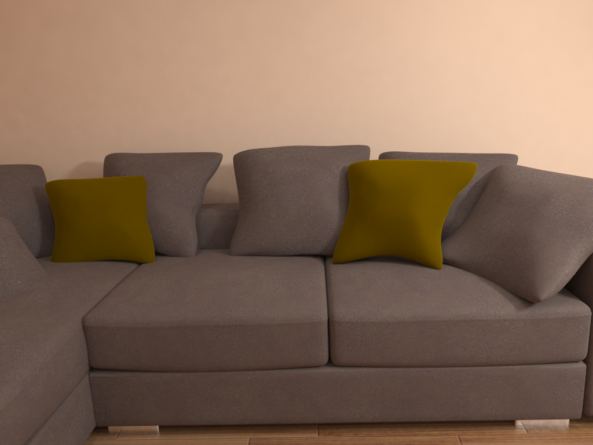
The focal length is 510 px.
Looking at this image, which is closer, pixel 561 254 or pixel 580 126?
pixel 561 254

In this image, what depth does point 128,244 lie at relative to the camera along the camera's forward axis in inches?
107

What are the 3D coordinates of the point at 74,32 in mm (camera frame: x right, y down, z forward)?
(-1379, -1178, 3188)

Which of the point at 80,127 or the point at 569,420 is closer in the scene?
the point at 569,420

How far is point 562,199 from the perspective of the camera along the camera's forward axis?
6.91 ft

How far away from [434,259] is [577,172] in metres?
1.58

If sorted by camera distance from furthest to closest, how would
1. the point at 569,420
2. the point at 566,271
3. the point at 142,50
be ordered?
1. the point at 142,50
2. the point at 569,420
3. the point at 566,271

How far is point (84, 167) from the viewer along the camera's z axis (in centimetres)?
339

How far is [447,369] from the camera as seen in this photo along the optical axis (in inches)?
81.1

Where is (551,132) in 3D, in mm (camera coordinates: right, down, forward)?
(1604, -564, 3237)

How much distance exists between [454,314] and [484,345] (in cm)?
18

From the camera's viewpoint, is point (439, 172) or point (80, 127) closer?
point (439, 172)

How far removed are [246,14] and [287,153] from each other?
98cm

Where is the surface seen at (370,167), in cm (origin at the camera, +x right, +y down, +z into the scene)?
(38, -28, 260)

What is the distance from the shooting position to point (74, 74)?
3.25 metres

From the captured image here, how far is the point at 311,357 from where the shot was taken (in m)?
2.06

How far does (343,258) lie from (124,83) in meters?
1.83

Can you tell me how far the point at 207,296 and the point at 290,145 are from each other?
143 cm

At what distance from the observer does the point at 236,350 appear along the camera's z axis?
2.06 metres

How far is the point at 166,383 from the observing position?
211 centimetres

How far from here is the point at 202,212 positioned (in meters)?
2.97

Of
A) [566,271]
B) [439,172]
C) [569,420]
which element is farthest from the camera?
[439,172]

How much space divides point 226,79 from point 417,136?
1.26 m
